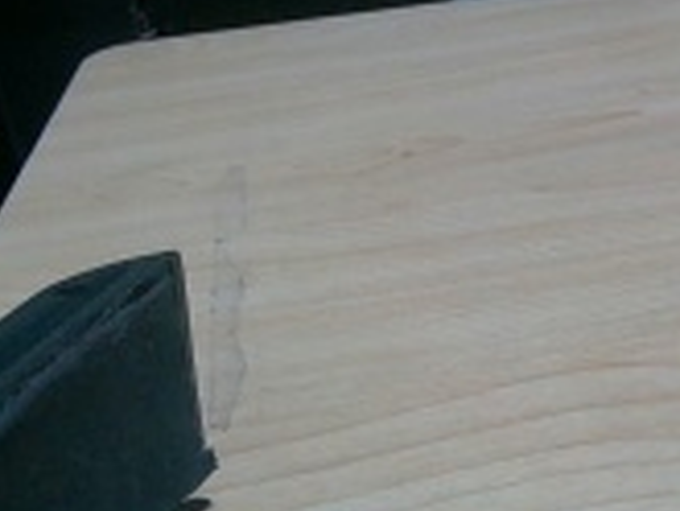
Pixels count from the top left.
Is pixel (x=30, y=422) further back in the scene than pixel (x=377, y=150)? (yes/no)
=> no
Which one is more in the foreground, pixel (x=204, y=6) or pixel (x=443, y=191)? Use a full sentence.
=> Looking at pixel (x=204, y=6) and pixel (x=443, y=191), the camera sits closer to pixel (x=443, y=191).
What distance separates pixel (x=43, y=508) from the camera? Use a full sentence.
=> The estimated depth of pixel (x=43, y=508) from the camera is 7.3 centimetres.
